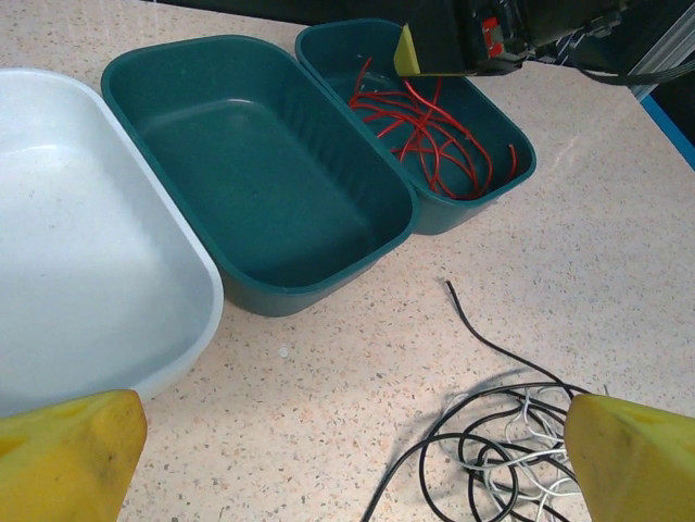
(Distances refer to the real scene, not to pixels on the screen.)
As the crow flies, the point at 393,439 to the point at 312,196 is 211 millimeters.
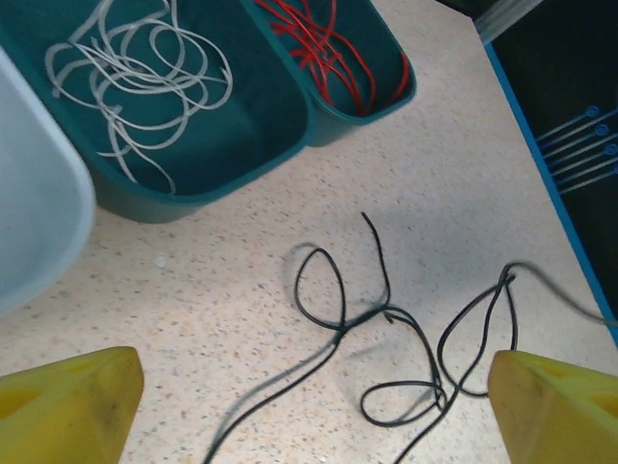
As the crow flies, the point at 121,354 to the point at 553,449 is 92 millimeters.
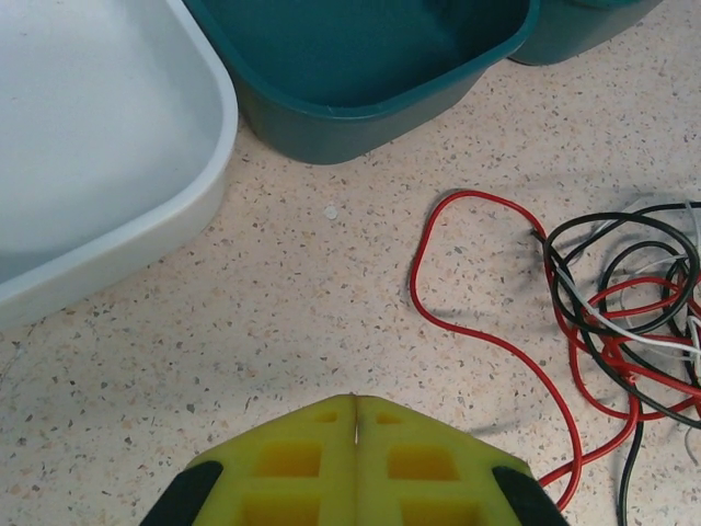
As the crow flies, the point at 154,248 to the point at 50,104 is 113 millimeters.
